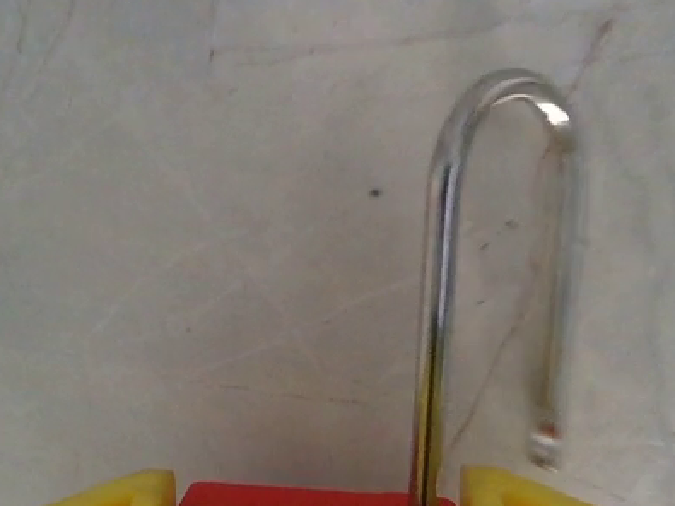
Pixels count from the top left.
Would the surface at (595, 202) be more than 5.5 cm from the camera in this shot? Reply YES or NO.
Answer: YES.
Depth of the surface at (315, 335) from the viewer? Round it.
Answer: Its depth is about 10 cm.
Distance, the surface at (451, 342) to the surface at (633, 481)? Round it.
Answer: approx 4 cm
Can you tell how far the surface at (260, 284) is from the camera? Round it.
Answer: Depth: 10 cm.
